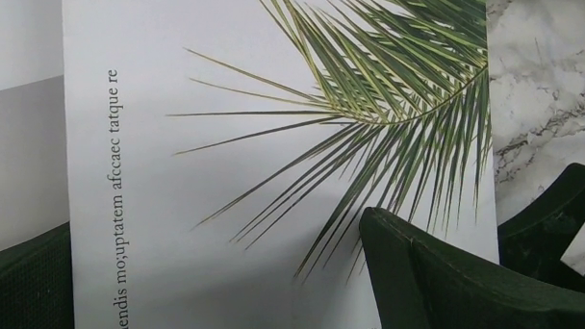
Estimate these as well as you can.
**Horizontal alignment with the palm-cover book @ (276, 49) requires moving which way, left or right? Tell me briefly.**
Hmm, right.

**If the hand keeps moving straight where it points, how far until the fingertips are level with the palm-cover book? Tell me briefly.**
4.1 cm in the pointing direction.

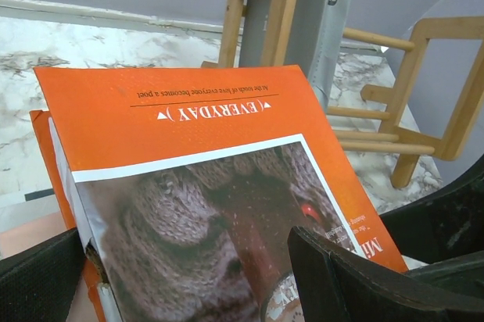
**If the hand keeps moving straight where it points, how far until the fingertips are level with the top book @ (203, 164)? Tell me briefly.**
3.1 cm in the pointing direction.

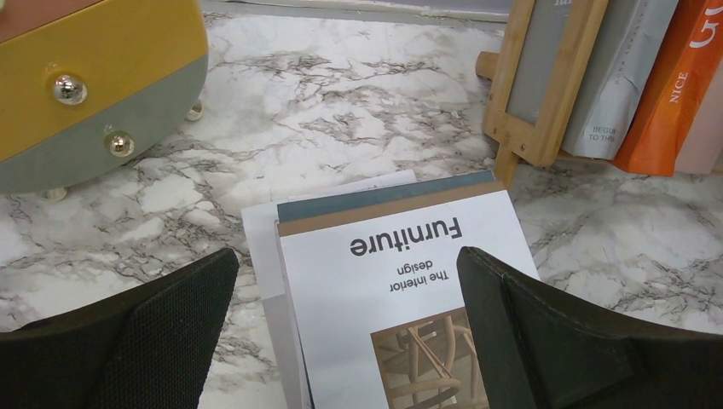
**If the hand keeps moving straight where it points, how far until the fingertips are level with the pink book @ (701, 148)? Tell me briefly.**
14.6 cm in the pointing direction.

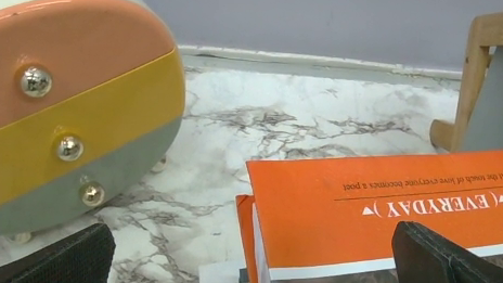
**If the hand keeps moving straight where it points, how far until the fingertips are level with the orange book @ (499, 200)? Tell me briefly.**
5.6 cm in the pointing direction.

